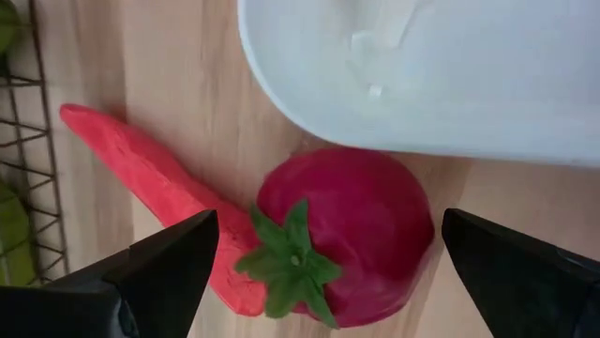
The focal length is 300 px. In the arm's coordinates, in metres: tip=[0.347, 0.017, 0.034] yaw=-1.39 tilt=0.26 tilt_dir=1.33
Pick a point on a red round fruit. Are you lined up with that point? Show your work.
Red round fruit: pixel (342, 248)
Spot straight below the gripper: (330, 225)
Gap right in the image ≈ 0.006 m
Gap up in the image ≈ 0.002 m
Image right, in the arm's axes = (cos(yaw), sin(yaw)) = (cos(-1.39), sin(-1.39)) = (0.180, -0.984)
Image up, in the arm's axes = (-sin(yaw), cos(yaw)) = (0.984, 0.180)
Move = gap right · image right + gap up · image up = 0.006 · (0.180, -0.984) + 0.002 · (0.984, 0.180) = (0.003, -0.006) m
New position = tip + move = (0.347, 0.017) + (0.003, -0.006) = (0.350, 0.011) m
Distance to move = √(0.003² + (-0.006)²) = 0.007 m
Lined up (within 0.02 m)? 0.007 < 0.02, so yes
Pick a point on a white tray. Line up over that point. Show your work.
White tray: pixel (422, 75)
Spot straight below the gripper: (330, 225)
Gap right in the image ≈ 0.031 m
Gap up in the image ≈ 0.053 m
Image right, in the arm's axes = (cos(yaw), sin(yaw)) = (cos(-1.39), sin(-1.39)) = (0.180, -0.984)
Image up, in the arm's axes = (-sin(yaw), cos(yaw)) = (0.984, 0.180)
Move = gap right · image right + gap up · image up = 0.031 · (0.180, -0.984) + 0.053 · (0.984, 0.180) = (0.058, -0.021) m
New position = tip + move = (0.347, 0.017) + (0.058, -0.021) = (0.405, -0.004) m
Distance to move = √(0.058² + (-0.021)²) = 0.062 m
Lined up already (within 0.02 m)? 0.062 ≥ 0.02, so no
